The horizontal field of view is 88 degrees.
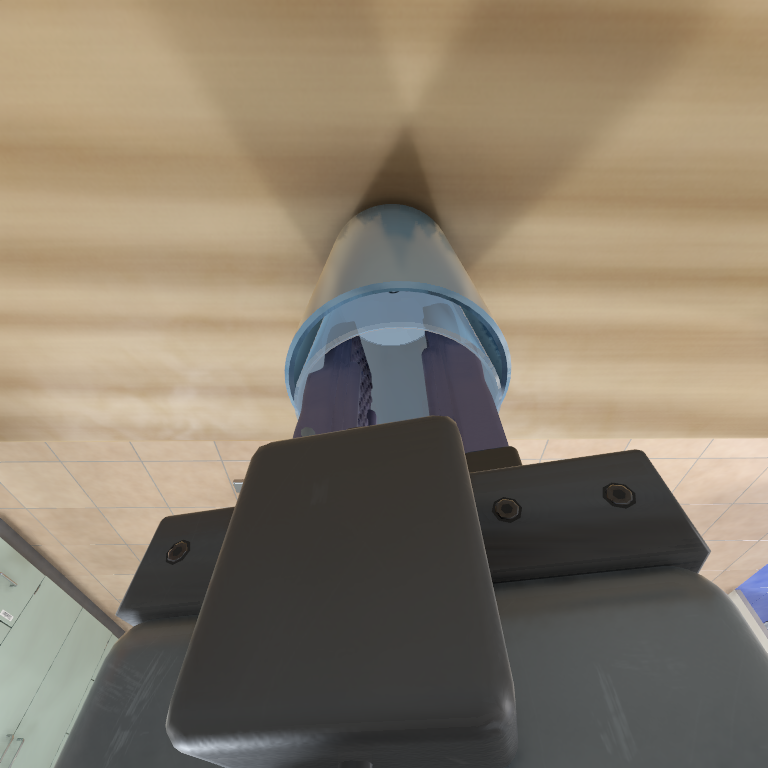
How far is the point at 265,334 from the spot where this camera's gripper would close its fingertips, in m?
0.111

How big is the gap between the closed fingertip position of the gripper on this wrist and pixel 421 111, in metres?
0.101

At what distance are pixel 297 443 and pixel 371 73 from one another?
0.554ft

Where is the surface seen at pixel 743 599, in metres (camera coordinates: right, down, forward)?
(2.164, 1.297, 2.374)

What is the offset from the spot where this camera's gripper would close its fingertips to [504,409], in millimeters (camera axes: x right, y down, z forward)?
(81, 34, 121)

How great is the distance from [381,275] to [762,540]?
2.914 m

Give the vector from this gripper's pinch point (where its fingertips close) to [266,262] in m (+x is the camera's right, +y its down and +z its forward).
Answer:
(-0.067, -0.048, 0.052)

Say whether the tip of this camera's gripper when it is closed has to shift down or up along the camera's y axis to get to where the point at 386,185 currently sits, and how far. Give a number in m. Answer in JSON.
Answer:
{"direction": "up", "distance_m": 0.077}

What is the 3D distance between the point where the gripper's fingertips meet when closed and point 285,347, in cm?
10.8

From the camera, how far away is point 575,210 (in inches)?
7.64

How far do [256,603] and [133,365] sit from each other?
0.259 m

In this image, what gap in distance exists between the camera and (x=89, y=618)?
2.348 metres

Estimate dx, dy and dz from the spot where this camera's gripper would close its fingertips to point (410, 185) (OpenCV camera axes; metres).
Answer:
(0.008, -0.078, 0.029)

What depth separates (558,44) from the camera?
155mm

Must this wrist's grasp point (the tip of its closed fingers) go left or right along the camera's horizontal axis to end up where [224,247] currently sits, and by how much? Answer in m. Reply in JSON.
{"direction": "left", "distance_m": 0.087}

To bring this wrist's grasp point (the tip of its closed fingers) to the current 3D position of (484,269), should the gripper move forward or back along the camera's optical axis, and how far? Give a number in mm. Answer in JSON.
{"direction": "forward", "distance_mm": 55}

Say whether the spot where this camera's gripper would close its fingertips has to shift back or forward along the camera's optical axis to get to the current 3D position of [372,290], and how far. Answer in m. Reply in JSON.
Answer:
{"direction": "back", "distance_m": 0.047}

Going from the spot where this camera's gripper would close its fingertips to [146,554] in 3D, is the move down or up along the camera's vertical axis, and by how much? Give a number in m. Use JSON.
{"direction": "down", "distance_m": 0.049}

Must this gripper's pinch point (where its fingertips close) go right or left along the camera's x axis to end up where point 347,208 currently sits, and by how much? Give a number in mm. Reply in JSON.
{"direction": "left", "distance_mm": 22}

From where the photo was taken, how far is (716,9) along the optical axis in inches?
5.85
